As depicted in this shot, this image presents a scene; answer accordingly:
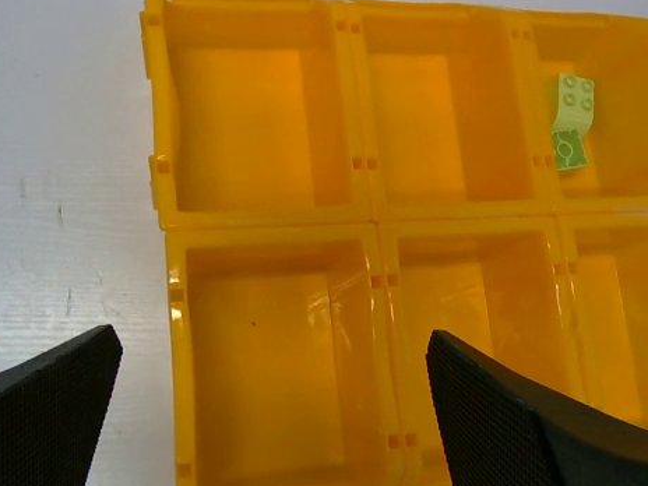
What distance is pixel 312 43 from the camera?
14.95 inches

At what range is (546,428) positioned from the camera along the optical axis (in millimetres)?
84

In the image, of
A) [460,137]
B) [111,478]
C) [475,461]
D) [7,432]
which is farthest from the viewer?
[460,137]

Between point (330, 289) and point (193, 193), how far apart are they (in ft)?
0.37

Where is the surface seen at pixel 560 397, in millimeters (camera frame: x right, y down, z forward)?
(43, 28, 100)

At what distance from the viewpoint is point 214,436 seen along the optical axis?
338 mm

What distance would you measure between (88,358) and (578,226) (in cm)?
31.6

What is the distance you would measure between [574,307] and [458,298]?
84mm

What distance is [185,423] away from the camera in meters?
0.27

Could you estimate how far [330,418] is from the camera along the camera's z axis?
1.178 feet

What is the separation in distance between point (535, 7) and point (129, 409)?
45.4 centimetres

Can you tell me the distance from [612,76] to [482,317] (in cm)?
21.6

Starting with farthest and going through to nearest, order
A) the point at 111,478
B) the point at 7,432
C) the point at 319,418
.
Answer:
the point at 319,418 > the point at 111,478 > the point at 7,432

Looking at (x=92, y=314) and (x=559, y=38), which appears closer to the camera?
(x=92, y=314)

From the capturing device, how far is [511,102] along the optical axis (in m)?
0.37

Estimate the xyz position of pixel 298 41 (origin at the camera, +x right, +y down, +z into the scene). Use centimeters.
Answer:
(-1.9, -14.4, 39.8)

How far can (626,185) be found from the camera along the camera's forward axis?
0.43 metres

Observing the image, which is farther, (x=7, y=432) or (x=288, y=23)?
(x=288, y=23)

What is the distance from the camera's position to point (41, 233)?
0.34m

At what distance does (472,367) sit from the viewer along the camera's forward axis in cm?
11.7

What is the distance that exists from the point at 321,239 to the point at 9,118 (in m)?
0.23

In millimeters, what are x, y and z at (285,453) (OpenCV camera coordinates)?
(-25, 136, 347)
